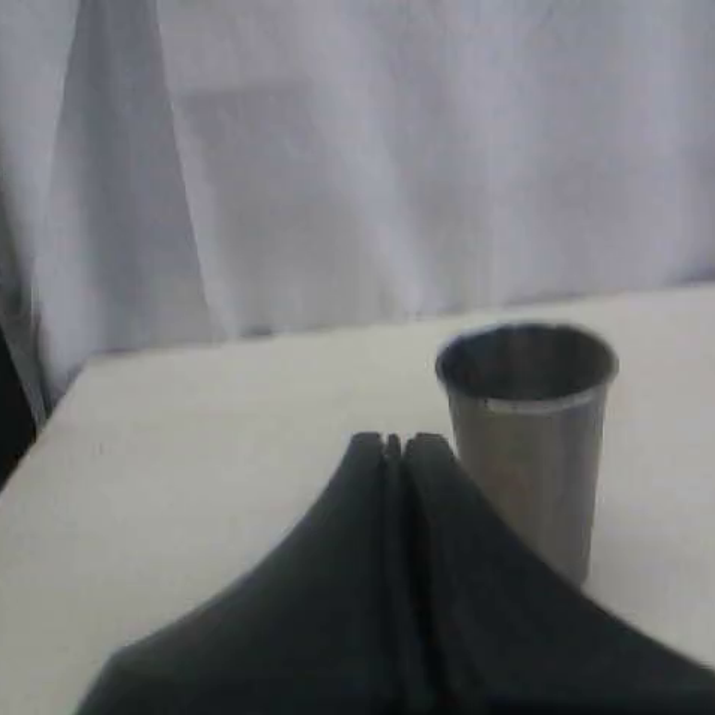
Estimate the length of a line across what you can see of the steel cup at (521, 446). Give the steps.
Physical size ~ 7.3 cm
Edges: (455, 437), (598, 458)
Apparent size = sqrt((598 - 455)**2 + (458 - 437)**2) = 145 px
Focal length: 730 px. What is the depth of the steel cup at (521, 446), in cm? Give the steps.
Distance from the camera = focal length * physical size / apparent size = 730 * 7.3 / 145 = 36.8 cm
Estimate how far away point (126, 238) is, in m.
0.661
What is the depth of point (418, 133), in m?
0.648
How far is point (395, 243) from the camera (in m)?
0.688
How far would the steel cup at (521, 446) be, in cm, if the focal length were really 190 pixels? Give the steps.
Distance from the camera = focal length * physical size / apparent size = 190 * 7.3 / 145 = 9.6 cm
